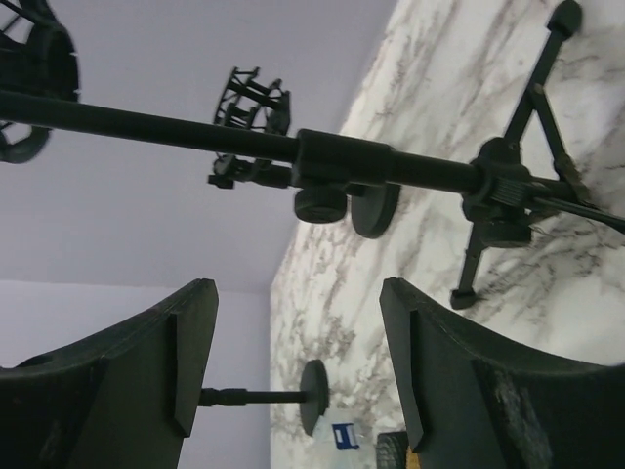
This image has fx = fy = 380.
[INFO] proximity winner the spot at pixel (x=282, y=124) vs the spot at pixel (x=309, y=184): spot at pixel (x=309, y=184)
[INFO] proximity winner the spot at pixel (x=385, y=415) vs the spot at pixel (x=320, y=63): spot at pixel (x=385, y=415)
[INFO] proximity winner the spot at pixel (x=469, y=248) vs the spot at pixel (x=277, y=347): spot at pixel (x=469, y=248)
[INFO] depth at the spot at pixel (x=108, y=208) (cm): 77
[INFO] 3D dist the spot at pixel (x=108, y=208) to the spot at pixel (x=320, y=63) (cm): 52
